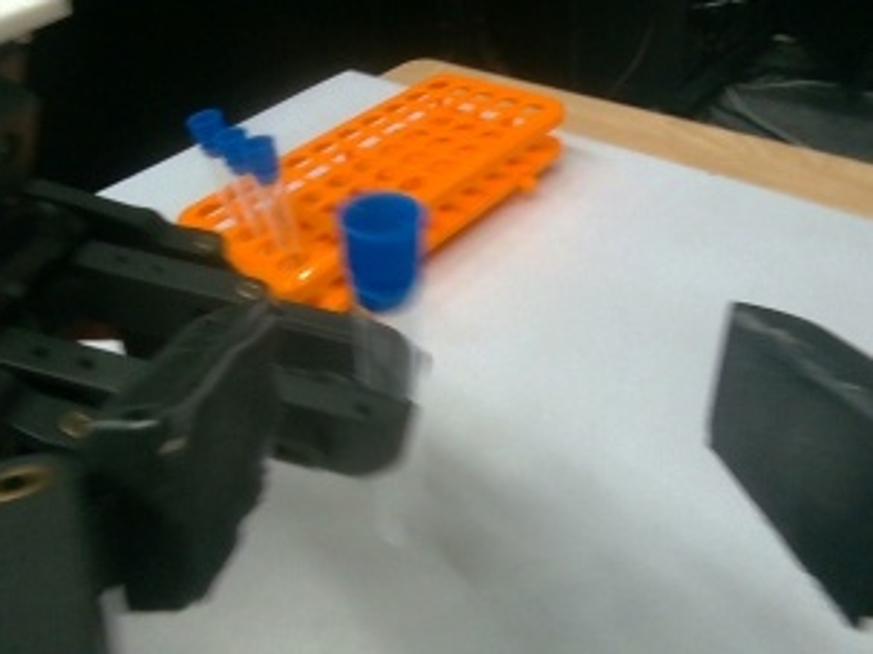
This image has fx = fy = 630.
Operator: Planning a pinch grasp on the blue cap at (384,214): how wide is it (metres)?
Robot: 0.014 m
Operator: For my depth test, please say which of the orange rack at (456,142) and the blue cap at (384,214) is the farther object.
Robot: the orange rack
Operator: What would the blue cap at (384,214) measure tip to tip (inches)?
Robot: 0.9 in
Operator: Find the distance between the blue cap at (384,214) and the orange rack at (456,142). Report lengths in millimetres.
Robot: 299 mm
